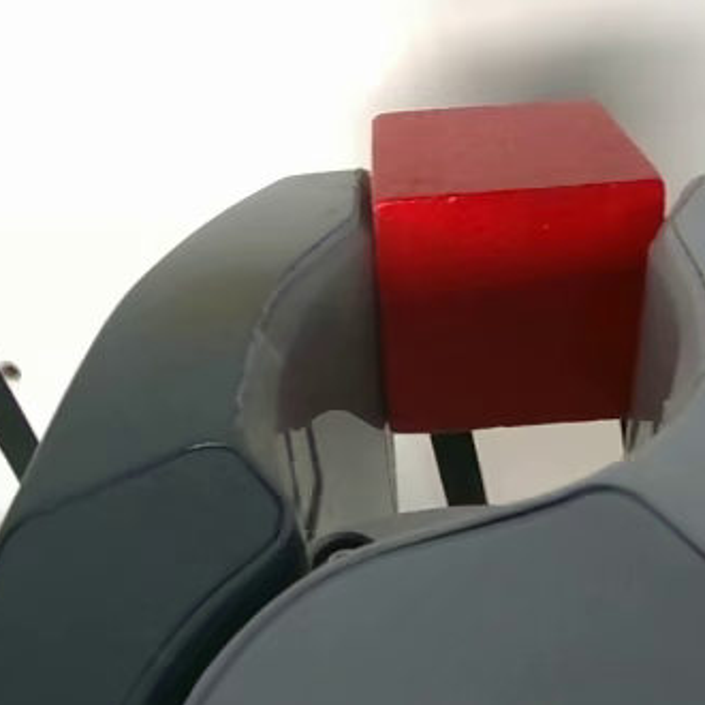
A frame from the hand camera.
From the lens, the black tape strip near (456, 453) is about 0.359m away.
